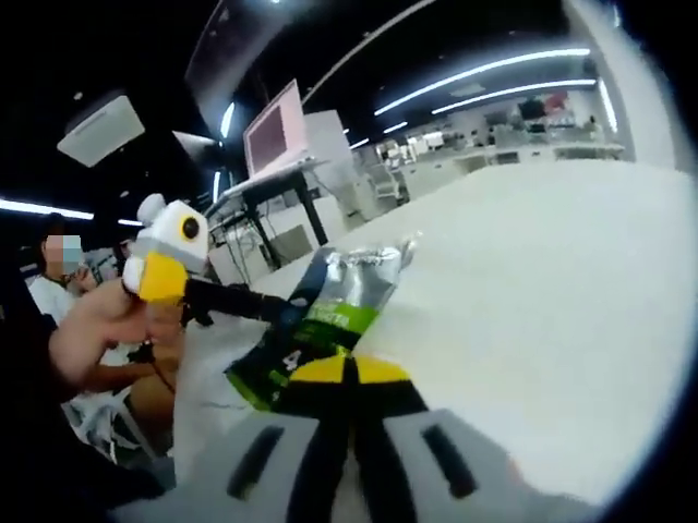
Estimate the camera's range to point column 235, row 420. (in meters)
Around 0.113m.

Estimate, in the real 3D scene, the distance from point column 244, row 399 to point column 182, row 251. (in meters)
Approximately 0.147m.

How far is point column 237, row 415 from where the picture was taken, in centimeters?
The camera is 11.7cm from point column 237, row 415.

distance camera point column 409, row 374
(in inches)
Roughly 4.6in from the viewpoint.

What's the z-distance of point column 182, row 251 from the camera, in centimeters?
Maybe 18.0cm.

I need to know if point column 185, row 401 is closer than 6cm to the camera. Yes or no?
No.

